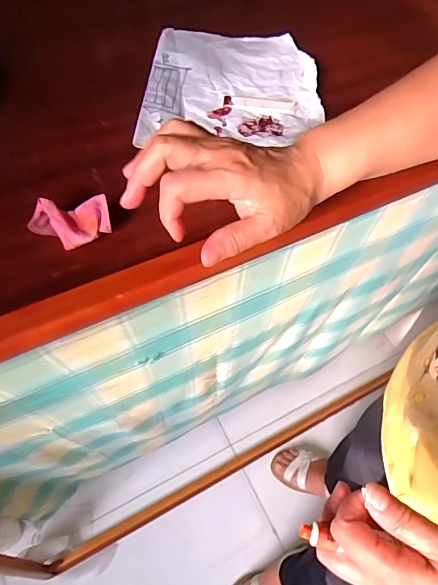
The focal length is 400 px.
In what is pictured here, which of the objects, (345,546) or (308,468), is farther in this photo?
(308,468)

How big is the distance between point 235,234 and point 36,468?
23.00 inches

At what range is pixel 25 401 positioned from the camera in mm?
454

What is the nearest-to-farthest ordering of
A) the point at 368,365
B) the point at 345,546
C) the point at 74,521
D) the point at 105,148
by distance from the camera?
the point at 345,546
the point at 105,148
the point at 74,521
the point at 368,365

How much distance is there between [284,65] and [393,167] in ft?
1.191

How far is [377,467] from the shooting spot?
755 mm

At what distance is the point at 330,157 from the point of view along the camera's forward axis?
0.308 metres

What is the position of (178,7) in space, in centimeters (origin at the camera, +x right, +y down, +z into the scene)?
(-13.5, -93.9, 133.7)

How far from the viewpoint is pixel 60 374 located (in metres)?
0.444

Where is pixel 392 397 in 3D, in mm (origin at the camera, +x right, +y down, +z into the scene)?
(236, 142, 552)

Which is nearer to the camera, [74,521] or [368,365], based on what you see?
[74,521]

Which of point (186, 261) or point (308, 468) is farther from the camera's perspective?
point (308, 468)

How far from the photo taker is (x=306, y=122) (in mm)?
542

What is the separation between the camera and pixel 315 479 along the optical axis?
40.58 inches

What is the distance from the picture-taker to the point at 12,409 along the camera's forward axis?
0.454 m

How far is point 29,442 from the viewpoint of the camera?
562 millimetres

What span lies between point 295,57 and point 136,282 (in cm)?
47.1

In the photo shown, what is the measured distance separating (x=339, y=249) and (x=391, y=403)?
0.221m

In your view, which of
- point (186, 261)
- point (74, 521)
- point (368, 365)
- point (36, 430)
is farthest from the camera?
point (368, 365)

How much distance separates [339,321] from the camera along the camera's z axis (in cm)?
89.6

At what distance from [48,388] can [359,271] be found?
50.2 centimetres

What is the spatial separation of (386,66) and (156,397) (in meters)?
0.626

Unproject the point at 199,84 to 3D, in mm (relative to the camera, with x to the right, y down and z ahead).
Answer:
(-28, -289, 563)
